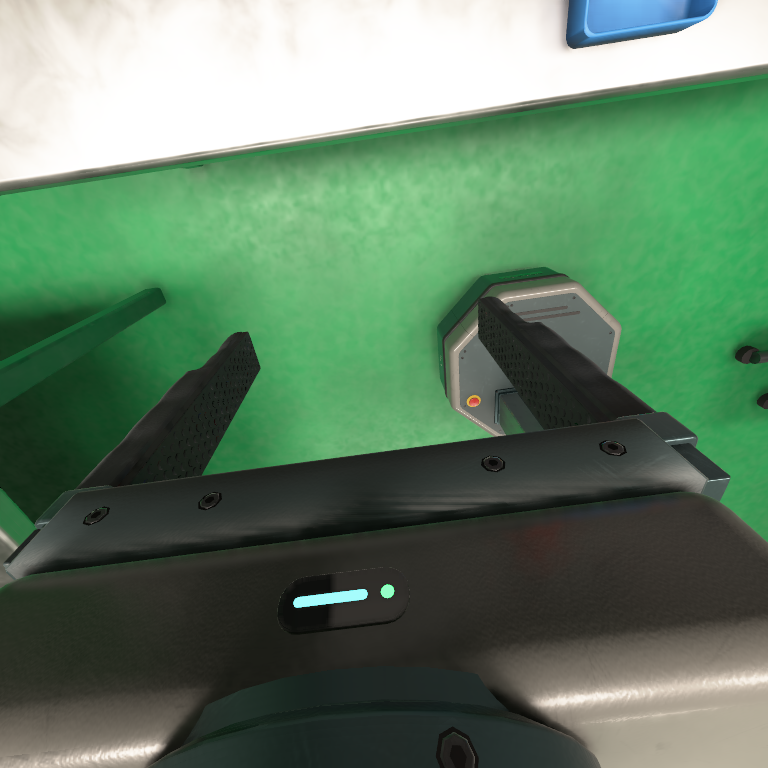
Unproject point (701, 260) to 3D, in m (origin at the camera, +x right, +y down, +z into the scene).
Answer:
(1.142, -0.444, 1.291)

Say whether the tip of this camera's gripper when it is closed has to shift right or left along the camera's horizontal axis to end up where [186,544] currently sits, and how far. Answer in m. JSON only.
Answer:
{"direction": "left", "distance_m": 0.025}

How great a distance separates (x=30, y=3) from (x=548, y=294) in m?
1.086

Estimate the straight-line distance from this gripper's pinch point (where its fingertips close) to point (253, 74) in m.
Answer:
0.301

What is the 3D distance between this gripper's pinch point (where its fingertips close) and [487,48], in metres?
0.320

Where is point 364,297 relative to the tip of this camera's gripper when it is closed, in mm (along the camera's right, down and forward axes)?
(-60, -283, 1086)

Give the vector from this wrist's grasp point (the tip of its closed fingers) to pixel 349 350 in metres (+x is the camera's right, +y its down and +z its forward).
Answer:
(-0.123, -0.101, 1.185)

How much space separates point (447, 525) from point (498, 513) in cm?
1.0

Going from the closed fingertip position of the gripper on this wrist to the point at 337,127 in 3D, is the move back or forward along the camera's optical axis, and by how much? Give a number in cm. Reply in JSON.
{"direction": "forward", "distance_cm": 14.4}

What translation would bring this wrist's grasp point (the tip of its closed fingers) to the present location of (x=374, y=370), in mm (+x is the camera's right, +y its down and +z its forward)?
(-28, -26, 1233)

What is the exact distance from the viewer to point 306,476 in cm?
7.7

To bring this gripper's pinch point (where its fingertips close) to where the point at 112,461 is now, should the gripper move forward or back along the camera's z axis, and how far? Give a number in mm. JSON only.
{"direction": "back", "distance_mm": 97}

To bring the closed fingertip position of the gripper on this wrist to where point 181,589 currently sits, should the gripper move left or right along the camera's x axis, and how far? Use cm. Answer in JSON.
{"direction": "left", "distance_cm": 2.2}

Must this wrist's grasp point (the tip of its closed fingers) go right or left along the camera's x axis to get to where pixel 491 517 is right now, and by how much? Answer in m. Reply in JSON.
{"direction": "right", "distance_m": 0.029}

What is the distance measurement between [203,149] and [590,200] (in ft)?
4.069

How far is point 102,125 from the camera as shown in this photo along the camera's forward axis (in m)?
0.339

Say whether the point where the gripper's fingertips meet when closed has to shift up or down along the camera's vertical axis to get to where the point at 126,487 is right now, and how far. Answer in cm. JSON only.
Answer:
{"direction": "down", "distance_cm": 5.2}

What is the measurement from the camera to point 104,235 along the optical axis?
114.9cm

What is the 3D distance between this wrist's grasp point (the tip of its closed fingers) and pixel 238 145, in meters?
0.286

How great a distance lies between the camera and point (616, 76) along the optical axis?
1.121 ft
